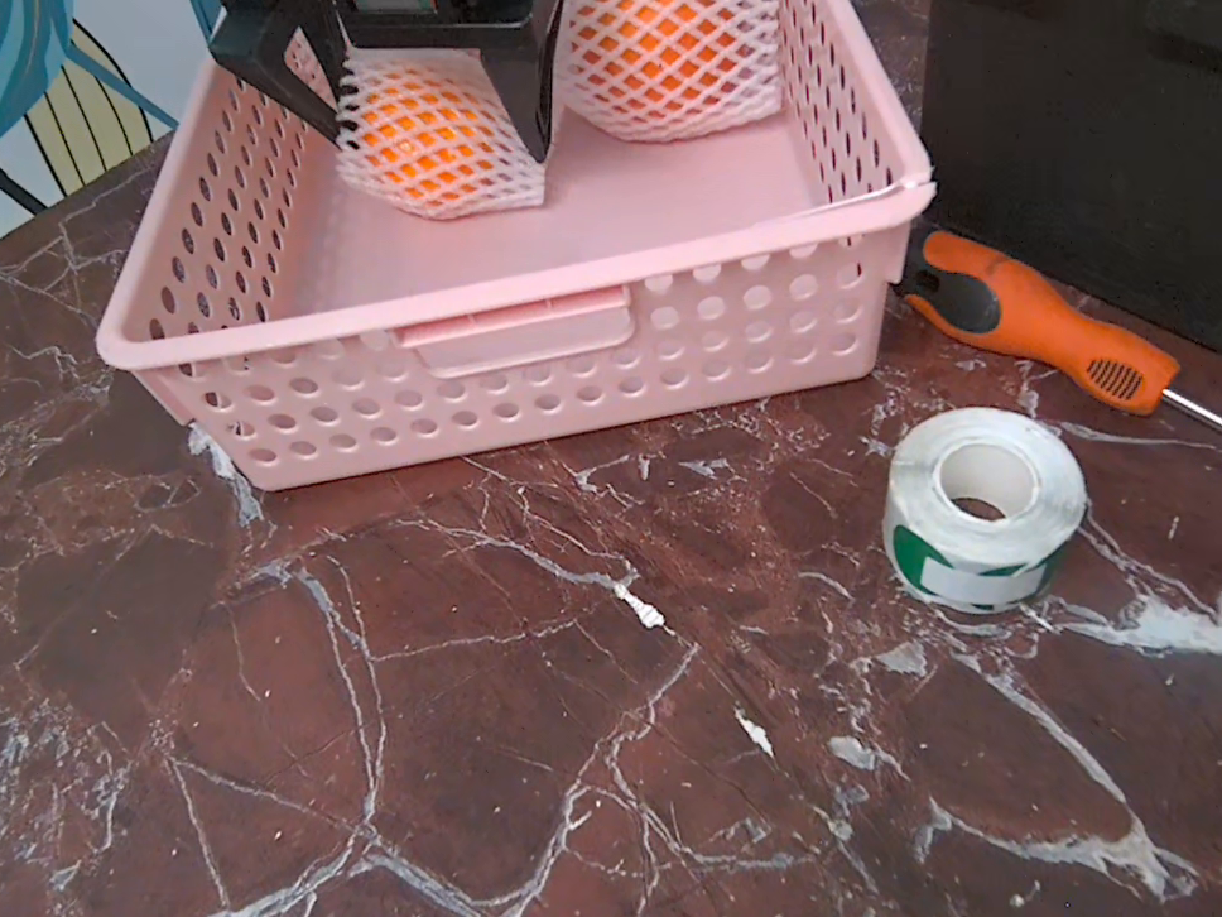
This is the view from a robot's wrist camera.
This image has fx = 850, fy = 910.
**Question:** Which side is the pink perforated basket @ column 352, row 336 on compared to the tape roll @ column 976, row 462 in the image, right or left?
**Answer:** left

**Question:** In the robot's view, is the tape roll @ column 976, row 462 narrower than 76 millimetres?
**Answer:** yes

